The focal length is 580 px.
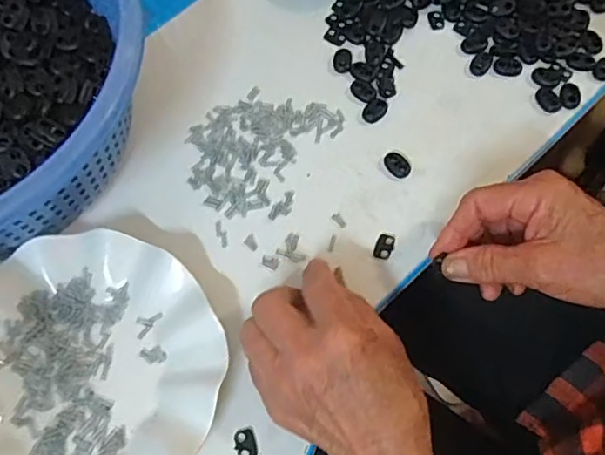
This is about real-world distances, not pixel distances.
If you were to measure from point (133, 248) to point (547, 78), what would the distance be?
1.112 ft

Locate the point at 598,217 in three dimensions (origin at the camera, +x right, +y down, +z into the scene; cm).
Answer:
(16.3, -0.5, 32.0)

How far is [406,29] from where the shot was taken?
1.559 ft

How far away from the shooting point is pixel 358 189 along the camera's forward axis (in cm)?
42.5

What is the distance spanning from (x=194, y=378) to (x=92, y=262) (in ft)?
0.36

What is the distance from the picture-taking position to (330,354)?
0.31m

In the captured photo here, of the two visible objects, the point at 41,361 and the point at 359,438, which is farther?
the point at 41,361

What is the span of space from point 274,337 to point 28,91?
0.23 m

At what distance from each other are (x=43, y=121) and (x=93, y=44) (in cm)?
7.9

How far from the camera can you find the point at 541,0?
46.9cm

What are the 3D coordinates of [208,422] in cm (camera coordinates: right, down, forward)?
(-5.5, 11.5, 34.5)

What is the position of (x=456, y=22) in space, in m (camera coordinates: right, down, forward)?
(0.127, -0.169, 0.481)

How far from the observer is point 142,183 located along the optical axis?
43.1 cm

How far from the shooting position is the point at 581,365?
17.26 inches

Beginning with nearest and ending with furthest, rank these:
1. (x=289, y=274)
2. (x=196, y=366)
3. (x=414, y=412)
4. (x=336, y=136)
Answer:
1. (x=414, y=412)
2. (x=196, y=366)
3. (x=289, y=274)
4. (x=336, y=136)

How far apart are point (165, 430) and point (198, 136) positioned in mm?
213

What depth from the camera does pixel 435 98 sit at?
0.46m

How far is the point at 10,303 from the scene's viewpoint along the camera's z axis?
389mm

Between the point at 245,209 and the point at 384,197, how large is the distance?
3.98 inches

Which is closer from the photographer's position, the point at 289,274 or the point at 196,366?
the point at 196,366

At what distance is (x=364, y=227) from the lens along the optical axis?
16.28 inches

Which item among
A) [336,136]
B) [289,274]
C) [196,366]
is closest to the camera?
[196,366]

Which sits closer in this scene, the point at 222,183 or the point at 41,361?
the point at 41,361
